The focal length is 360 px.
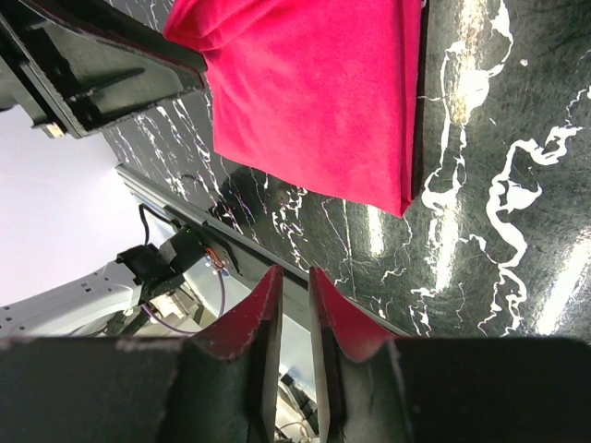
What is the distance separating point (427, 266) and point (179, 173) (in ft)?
1.275

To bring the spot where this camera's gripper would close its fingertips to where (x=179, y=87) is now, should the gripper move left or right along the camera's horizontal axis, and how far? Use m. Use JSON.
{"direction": "left", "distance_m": 0.077}

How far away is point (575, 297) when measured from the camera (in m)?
0.200

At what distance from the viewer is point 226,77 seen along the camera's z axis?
25.7 cm

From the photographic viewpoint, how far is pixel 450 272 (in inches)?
10.19

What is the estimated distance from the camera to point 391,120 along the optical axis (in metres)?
0.190

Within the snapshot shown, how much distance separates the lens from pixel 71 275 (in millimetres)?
845

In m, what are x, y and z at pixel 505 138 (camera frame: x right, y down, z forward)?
(0.099, -0.042, 0.172)

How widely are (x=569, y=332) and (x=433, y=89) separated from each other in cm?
17.0

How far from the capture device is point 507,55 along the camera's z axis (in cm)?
14.9

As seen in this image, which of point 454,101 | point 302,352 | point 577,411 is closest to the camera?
point 577,411

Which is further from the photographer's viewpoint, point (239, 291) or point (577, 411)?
point (239, 291)

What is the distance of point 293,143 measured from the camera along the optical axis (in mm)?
242

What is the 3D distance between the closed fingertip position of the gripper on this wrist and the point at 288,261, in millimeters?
305

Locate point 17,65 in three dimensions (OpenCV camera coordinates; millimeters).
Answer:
(-160, -91, 203)

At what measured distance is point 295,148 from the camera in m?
0.243

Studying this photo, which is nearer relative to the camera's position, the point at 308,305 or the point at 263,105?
the point at 263,105

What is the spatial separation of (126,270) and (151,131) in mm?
213

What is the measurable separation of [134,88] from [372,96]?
15.2cm

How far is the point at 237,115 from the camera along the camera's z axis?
0.892ft

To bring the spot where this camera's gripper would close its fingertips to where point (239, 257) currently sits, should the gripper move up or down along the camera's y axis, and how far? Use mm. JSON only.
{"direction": "down", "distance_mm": 33}

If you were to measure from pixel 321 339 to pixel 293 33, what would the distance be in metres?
0.168

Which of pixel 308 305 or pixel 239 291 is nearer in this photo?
pixel 308 305

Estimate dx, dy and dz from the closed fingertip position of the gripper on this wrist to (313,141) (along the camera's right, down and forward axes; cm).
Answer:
(1.1, -7.3, 8.0)

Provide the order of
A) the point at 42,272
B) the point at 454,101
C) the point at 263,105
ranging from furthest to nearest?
1. the point at 42,272
2. the point at 263,105
3. the point at 454,101

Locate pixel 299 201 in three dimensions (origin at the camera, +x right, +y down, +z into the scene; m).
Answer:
(0.000, -0.023, 0.343)

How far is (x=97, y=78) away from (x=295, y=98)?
123mm
